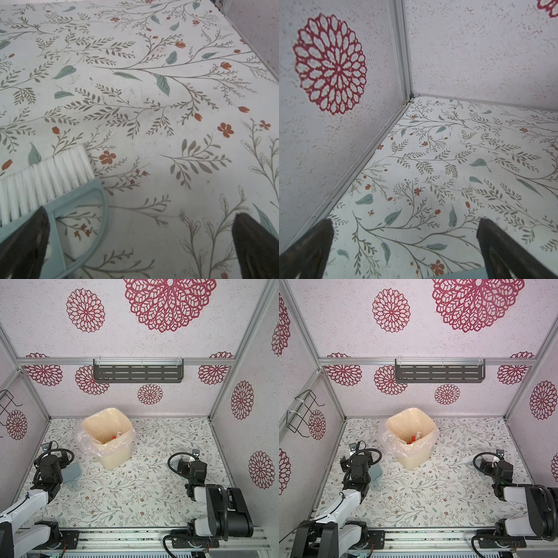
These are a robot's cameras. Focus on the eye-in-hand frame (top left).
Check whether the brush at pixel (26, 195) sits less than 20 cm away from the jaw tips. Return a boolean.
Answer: true
